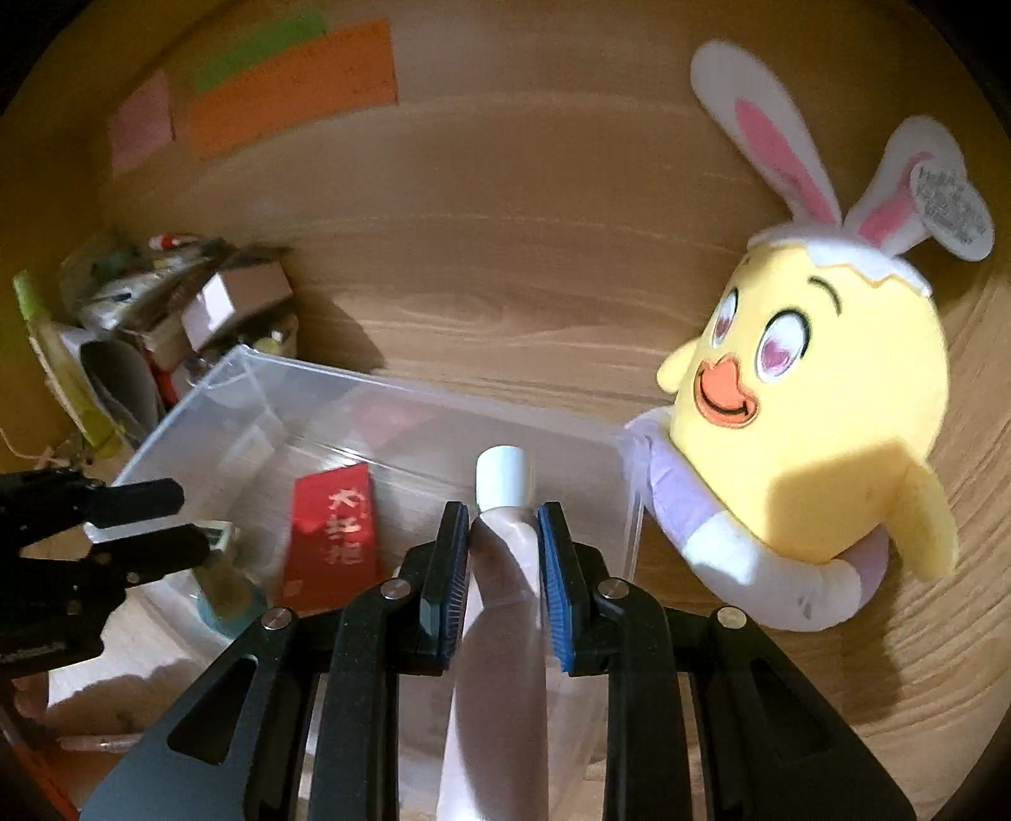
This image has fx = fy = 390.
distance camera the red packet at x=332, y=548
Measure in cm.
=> 19.0 cm
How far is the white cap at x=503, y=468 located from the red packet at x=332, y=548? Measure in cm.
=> 12.6 cm
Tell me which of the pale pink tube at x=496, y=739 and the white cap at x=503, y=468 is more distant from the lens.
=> the white cap
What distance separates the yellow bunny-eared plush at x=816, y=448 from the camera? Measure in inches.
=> 4.1 in
